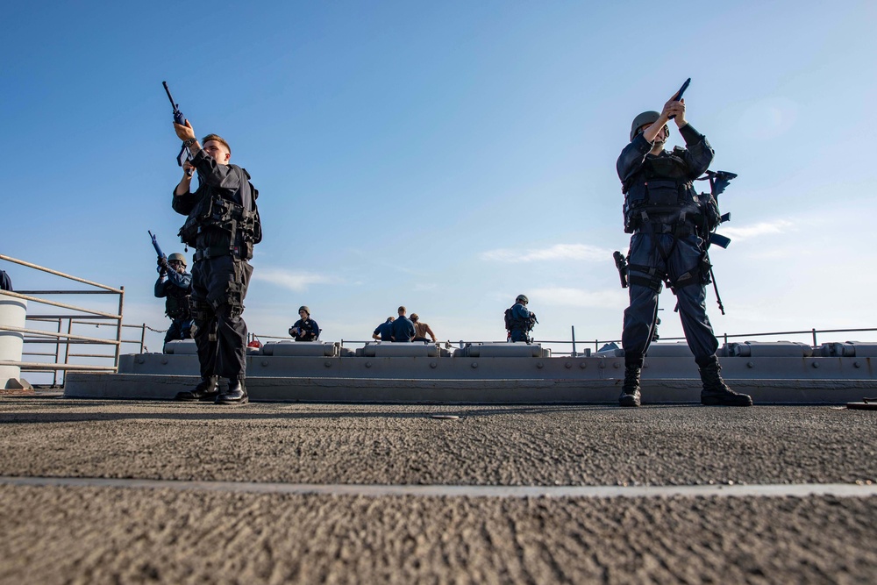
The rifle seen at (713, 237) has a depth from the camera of 14 feet.
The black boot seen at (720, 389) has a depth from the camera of 12 feet.
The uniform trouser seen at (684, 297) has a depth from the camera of 12 feet.
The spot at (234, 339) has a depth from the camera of 12 feet.
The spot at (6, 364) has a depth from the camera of 19 feet.
